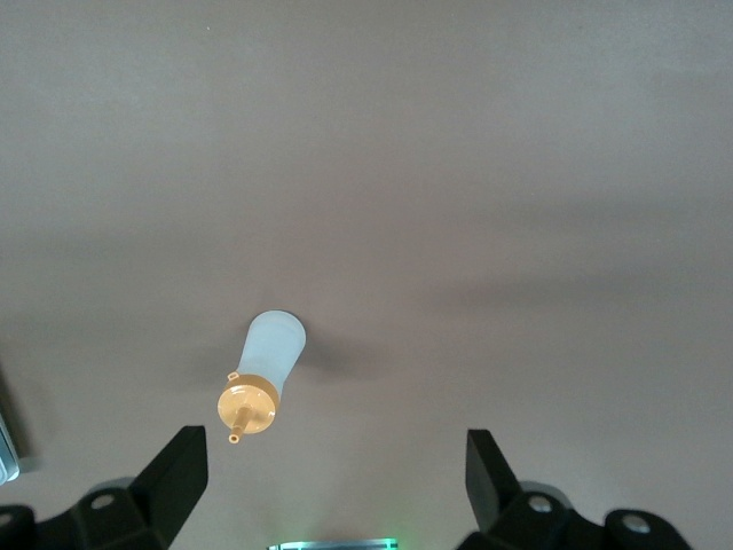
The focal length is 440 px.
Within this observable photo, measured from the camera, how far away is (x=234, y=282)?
531 mm

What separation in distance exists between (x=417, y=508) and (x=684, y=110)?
0.609 m

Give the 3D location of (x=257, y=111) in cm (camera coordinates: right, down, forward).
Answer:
(-12.0, -17.6, 47.1)

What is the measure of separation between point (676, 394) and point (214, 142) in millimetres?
664

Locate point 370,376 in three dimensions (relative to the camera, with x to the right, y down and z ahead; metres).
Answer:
(0.001, 0.129, 0.574)

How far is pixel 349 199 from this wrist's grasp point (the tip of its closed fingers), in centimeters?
36.8

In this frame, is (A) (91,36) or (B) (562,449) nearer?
(A) (91,36)

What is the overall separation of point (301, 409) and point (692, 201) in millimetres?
539

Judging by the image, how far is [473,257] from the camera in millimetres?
525

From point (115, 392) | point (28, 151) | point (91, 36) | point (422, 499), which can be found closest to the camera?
point (91, 36)

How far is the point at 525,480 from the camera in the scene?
626 millimetres

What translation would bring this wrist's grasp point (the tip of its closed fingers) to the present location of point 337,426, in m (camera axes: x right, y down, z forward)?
(-0.033, 0.143, 0.435)

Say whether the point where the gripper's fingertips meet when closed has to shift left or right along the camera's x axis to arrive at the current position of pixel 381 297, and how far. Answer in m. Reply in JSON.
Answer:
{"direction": "right", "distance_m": 0.026}

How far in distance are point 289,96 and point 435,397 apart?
1.335 feet

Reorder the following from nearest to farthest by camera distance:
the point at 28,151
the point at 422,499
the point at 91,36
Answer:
the point at 91,36 < the point at 28,151 < the point at 422,499

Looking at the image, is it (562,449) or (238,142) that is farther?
(562,449)

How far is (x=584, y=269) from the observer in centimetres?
53.1

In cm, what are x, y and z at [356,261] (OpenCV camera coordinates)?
(-1.5, -1.8, 52.5)

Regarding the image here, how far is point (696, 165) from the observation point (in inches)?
19.44

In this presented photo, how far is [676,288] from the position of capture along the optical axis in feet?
1.773

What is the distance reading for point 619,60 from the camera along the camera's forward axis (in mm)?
459

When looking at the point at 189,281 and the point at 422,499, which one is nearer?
the point at 189,281

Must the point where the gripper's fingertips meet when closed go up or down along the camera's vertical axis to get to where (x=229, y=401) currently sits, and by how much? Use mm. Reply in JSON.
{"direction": "down", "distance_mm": 54}

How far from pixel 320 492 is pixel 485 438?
0.567m

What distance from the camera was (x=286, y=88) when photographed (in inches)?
18.25

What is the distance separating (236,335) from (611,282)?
0.466m

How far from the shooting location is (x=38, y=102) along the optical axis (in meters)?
0.465
